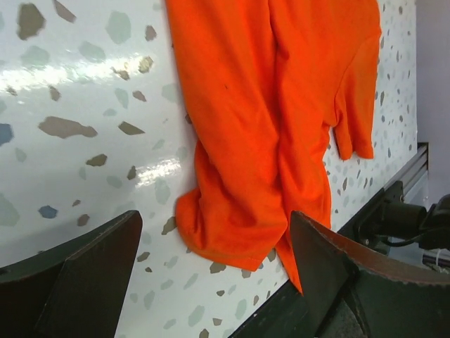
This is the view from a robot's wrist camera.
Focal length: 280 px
Is the orange cloth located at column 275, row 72 still farther away than 400mm along the line the tool tip is pointing? Reply YES or NO.
Answer:
NO.
Are you pointing at the orange cloth closely enough that the miss is under 30mm? Reply YES or NO.
Answer:
NO.
